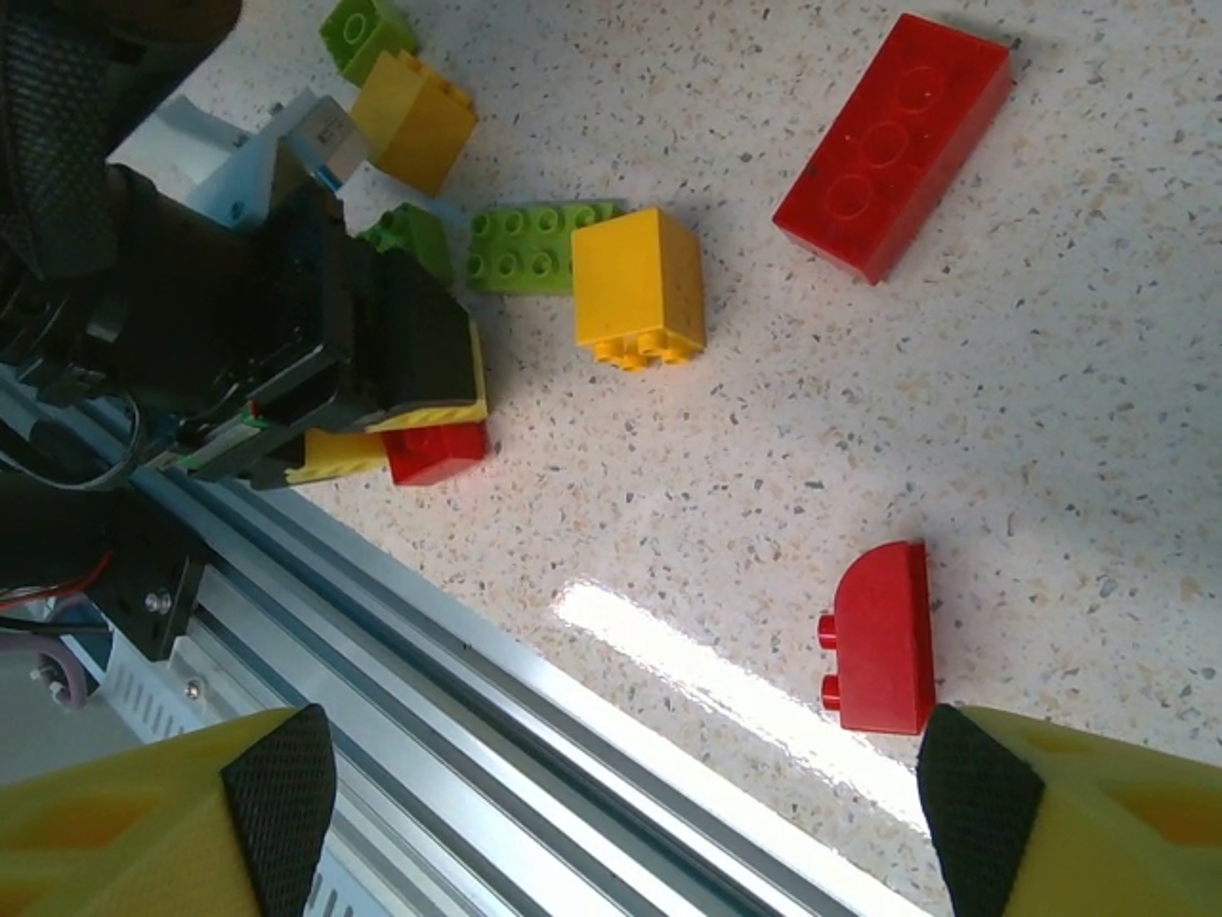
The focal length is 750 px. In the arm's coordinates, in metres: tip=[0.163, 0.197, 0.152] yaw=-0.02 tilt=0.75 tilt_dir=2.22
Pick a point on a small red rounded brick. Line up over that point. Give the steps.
Small red rounded brick: pixel (883, 640)
Going straight down, the gripper lands at: (847, 641)
Gap right in the image: about 0.009 m
Gap up in the image: about 0.000 m
Image right, in the arm's axes = (cos(yaw), sin(yaw)) = (cos(-0.02), sin(-0.02)) = (1.000, -0.020)
Image up, in the arm's axes = (-sin(yaw), cos(yaw)) = (0.020, 1.000)
Move = gap right * image right + gap up * image up = 0.009 * (1.000, -0.020) + 0.000 * (0.020, 1.000) = (0.009, 0.000) m
New position = tip + move = (0.163, 0.197) + (0.009, 0.000) = (0.172, 0.197) m
Length of the move = sqrt(0.009^2 + 0.000^2) = 0.009 m
Lined up before the move (within 0.02 m)? 0.009 < 0.02, so yes
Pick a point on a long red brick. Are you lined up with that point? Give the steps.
Long red brick: pixel (892, 144)
Going straight down, the gripper lands at: (847, 641)
Gap right in the image: about 0.016 m
Gap up in the image: about 0.131 m
Image right, in the arm's axes = (cos(yaw), sin(yaw)) = (cos(-0.02), sin(-0.02)) = (1.000, -0.020)
Image up, in the arm's axes = (-sin(yaw), cos(yaw)) = (0.020, 1.000)
Move = gap right * image right + gap up * image up = 0.016 * (1.000, -0.020) + 0.131 * (0.020, 1.000) = (0.019, 0.131) m
New position = tip + move = (0.163, 0.197) + (0.019, 0.131) = (0.182, 0.328) m
Length of the move = sqrt(0.019^2 + 0.131^2) = 0.132 m
Lined up (within 0.02 m)? 0.132 >= 0.02, so no
